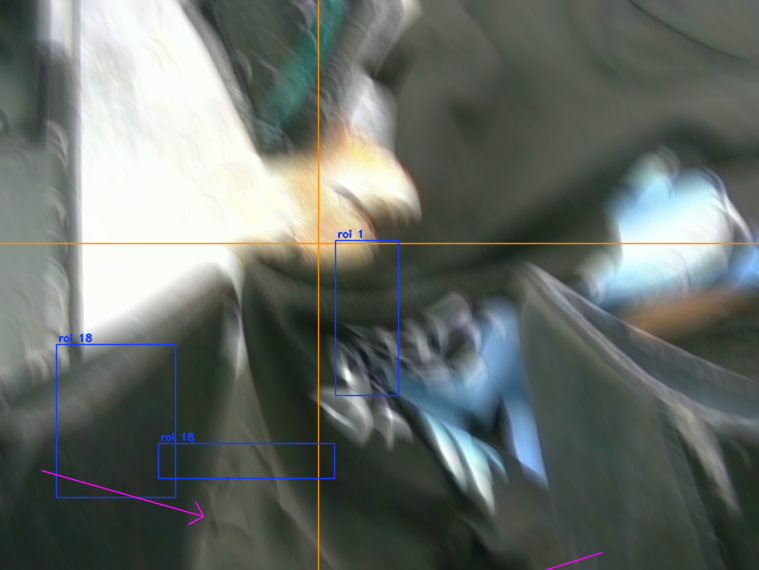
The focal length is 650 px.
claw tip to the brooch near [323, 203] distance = 2.7 centimetres.
